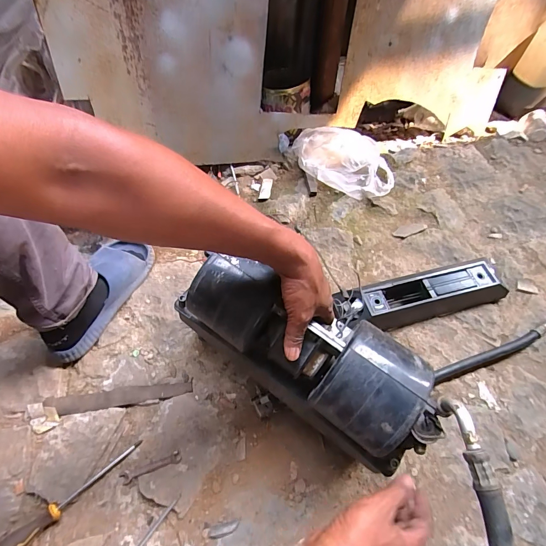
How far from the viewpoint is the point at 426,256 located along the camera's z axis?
2.693ft

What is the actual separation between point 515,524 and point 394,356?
16.90 inches

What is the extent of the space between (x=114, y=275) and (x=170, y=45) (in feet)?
1.62

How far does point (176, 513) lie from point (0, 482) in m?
0.29

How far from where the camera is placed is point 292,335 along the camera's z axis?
41.1 centimetres

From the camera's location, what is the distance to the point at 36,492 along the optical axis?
0.56 metres

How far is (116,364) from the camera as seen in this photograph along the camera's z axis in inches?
25.92

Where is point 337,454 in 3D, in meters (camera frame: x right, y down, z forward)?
(0.116, 0.327, 0.613)

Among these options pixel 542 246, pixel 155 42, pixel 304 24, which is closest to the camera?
pixel 155 42

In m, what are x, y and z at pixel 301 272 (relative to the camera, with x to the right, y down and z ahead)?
(0.031, -0.001, 0.373)

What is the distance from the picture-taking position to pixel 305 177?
0.94 meters

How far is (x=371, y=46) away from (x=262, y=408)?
34.76 inches

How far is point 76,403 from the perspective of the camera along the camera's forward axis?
2.035ft

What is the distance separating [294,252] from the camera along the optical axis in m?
0.36

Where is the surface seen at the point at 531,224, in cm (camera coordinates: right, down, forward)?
(66.4, -12.5, 87.2)

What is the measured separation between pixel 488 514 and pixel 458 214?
739 mm

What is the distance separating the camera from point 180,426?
616 millimetres

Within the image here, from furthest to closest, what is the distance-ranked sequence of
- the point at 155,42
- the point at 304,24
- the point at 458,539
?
the point at 304,24
the point at 155,42
the point at 458,539

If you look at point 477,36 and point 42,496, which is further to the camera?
point 477,36

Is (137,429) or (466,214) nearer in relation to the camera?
(137,429)

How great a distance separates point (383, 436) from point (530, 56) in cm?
124.0

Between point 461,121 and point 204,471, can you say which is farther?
point 461,121

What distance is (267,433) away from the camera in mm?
622
